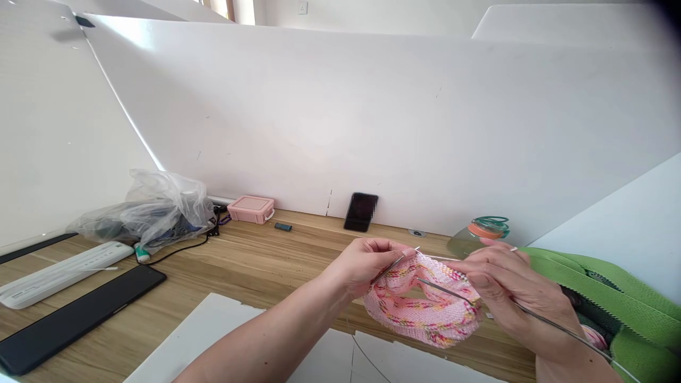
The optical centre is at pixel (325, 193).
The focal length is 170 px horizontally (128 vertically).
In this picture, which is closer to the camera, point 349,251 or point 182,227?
point 349,251

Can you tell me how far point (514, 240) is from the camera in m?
0.566

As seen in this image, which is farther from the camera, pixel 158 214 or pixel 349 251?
pixel 158 214

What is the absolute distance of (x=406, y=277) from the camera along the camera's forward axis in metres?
0.219

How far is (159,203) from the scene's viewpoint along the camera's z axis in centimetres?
43.7

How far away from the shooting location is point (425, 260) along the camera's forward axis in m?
0.210

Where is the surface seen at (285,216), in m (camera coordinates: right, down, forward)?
(-0.137, 0.105, 0.582)

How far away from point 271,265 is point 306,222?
20.1 centimetres

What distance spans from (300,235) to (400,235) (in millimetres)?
314

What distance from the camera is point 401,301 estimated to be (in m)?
0.268

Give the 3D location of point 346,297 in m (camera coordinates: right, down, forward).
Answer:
(0.024, 0.159, 0.193)

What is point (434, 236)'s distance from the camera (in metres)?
0.562

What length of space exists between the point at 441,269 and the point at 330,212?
425 mm

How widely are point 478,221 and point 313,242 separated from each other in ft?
1.453

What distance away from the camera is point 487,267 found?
16.8 cm

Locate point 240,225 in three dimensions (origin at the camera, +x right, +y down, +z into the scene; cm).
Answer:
(-26.1, 12.9, 51.9)

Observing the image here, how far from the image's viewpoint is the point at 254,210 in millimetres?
503

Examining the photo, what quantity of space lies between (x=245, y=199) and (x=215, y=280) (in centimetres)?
28.6

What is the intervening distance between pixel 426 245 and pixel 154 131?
1040 millimetres

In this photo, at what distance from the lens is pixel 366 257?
0.667 feet
